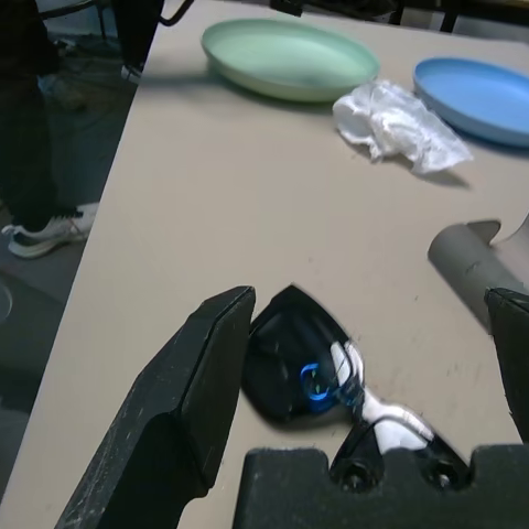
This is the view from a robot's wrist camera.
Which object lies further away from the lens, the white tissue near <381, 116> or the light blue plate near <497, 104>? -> the light blue plate
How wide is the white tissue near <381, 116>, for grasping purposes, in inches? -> approximately 2 in
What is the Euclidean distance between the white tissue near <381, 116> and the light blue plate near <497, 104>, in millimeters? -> approximately 216 mm
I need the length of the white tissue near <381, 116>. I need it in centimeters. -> approximately 10 cm
